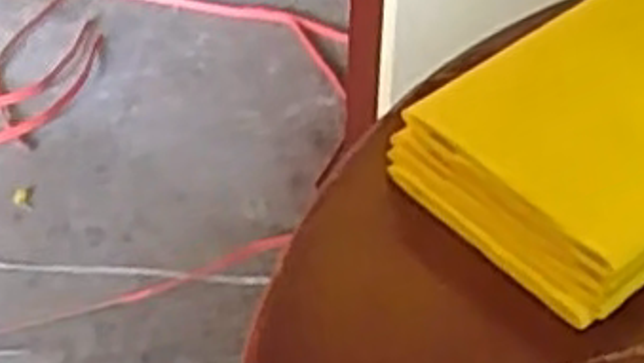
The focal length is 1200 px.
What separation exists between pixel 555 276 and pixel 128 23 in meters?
1.007

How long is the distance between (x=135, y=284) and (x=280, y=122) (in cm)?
26.2

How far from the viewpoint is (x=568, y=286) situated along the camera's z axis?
0.479 metres

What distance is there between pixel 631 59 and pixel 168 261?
689 mm

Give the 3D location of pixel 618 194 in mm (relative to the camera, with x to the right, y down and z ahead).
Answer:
(119, 5, 479)

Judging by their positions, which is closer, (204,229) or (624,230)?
(624,230)

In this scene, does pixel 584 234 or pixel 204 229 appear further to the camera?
pixel 204 229

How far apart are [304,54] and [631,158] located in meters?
0.882

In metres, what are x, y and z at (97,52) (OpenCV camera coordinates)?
(-0.256, -0.148, 1.366)

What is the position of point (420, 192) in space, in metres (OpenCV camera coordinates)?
(0.044, 0.005, 0.529)

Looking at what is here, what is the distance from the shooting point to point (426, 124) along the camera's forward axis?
511mm

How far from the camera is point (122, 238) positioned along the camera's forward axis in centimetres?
118.0

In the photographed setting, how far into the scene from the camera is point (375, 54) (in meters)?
0.896

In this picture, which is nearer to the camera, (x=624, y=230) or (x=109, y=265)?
(x=624, y=230)

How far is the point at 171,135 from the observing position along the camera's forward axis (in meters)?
1.295

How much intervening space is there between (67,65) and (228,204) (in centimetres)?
28.8

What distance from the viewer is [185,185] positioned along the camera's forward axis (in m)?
1.232

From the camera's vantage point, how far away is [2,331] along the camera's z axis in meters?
1.092

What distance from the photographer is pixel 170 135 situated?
1295 mm

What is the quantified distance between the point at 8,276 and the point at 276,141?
305mm

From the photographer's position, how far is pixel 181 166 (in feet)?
4.110
